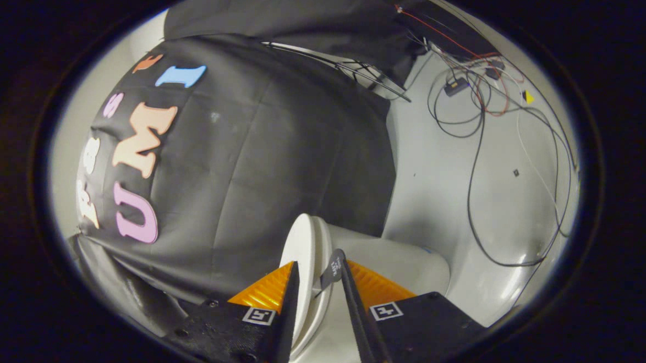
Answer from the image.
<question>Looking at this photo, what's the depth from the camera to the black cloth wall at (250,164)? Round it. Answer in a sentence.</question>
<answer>The black cloth wall at (250,164) sits about 0.56 meters away.</answer>
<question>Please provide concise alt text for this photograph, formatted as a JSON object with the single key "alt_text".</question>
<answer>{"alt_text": "Fisheye view of a gripper near a white rounded object, with colourful letters on black fabric to the left and tangled cables on a pale surface to the right."}</answer>
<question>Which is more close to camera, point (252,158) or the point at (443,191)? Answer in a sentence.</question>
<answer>It looks like the point at (443,191) is nearer.</answer>
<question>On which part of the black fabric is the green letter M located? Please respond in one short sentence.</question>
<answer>The letter M is on the left part of the black fabric, but it is a pale orange colour rather than green.</answer>
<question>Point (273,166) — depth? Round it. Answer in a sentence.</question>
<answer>The camera is 0.58 meters from point (273,166).</answer>
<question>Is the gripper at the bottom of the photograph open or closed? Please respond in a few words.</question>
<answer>Partly open, with fingertips apart.</answer>
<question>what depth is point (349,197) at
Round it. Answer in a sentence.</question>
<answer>It's about 0.67 meters away.</answer>
